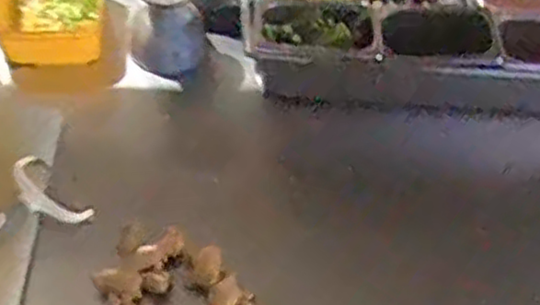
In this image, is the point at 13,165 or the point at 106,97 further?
the point at 106,97

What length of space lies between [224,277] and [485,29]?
54.3cm

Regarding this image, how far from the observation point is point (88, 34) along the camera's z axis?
107.4 cm

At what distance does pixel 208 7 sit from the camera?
1.094 meters

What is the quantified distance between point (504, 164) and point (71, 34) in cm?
65.8

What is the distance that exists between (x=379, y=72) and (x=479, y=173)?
0.727ft

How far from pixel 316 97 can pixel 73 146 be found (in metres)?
0.401

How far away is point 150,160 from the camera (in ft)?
3.825

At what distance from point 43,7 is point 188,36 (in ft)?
0.792

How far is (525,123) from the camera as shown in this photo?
1.012 meters

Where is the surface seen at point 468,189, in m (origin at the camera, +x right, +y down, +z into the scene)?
(0.297, 0.055, 1.093)

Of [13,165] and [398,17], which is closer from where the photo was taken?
[13,165]

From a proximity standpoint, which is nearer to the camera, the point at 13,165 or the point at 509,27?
the point at 13,165

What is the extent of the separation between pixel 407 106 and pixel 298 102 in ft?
0.508

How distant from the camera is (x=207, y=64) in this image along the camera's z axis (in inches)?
43.10

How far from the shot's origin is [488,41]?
1.071 m

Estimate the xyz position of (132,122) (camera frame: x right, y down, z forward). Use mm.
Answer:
(-213, -47, 1127)

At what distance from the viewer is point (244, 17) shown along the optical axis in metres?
1.011

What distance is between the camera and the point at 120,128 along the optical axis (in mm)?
1133

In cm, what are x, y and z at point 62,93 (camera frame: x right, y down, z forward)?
(-31.4, -8.9, 109.9)

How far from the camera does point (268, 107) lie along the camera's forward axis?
1073 millimetres
